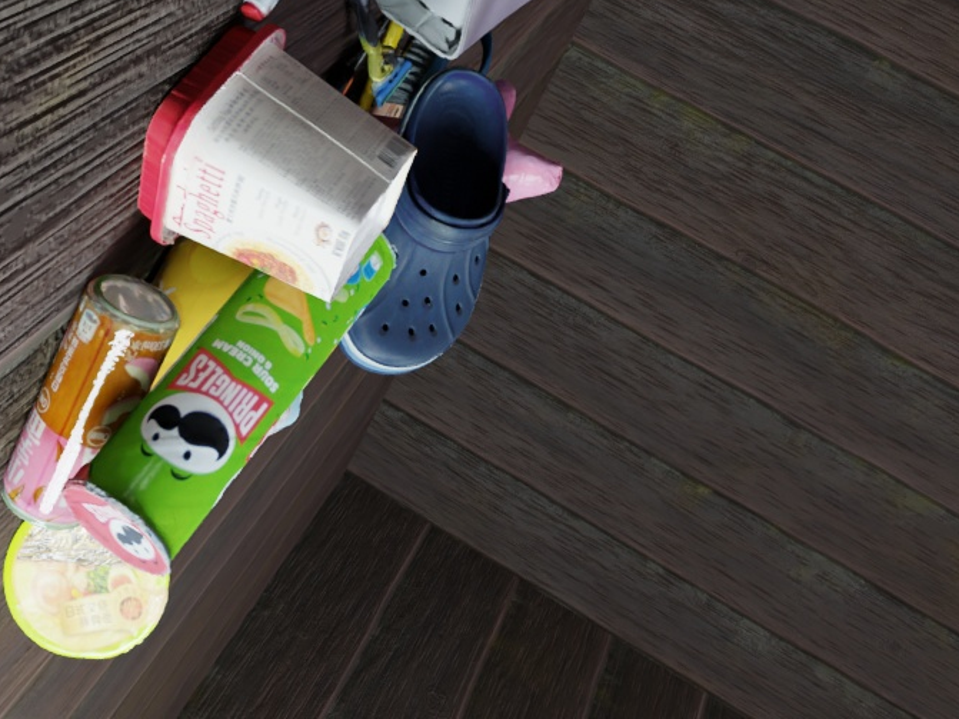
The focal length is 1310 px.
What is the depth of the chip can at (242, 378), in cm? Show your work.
Opposite edges: (378, 236), (146, 524)
Physical size parallel to the image plane ≈ 21.2 cm
Size in the image = √((378 - 146)² + (524 - 236)²) = 370 px
Distance from the camera = focal length · physical size / size in the image = 1310 · 21.2 / 370 = 75.1 cm
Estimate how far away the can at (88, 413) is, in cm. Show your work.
Opposite edges: (143, 280), (30, 521)
Physical size parallel to the image plane ≈ 15.4 cm
Size in the image = √((143 - 30)² + (521 - 280)²) = 266 px
Distance from the camera = focal length · physical size / size in the image = 1310 · 15.4 / 266 = 75.8 cm
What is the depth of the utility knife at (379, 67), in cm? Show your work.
Opposite edges: (387, 22), (379, 114)
Physical size parallel to the image plane ≈ 7.8 cm
Size in the image = √((387 - 379)² + (114 - 22)²) = 92 px
Distance from the camera = focal length · physical size / size in the image = 1310 · 7.8 / 92 = 111.1 cm
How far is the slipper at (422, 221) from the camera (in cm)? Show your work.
Opposite edges: (480, 73), (393, 374)
Physical size parallel to the image plane ≈ 24.0 cm
Size in the image = √((480 - 393)² + (374 - 73)²) = 313 px
Distance from the camera = focal length · physical size / size in the image = 1310 · 24.0 / 313 = 100.4 cm
